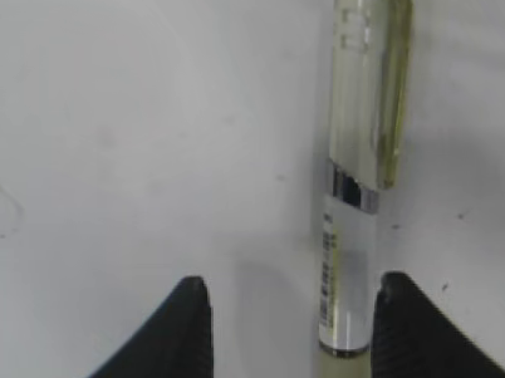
### Straight-line distance, gripper fingertips to the pale pen near <357, 176>? Tell me briefly.
1.1 inches.

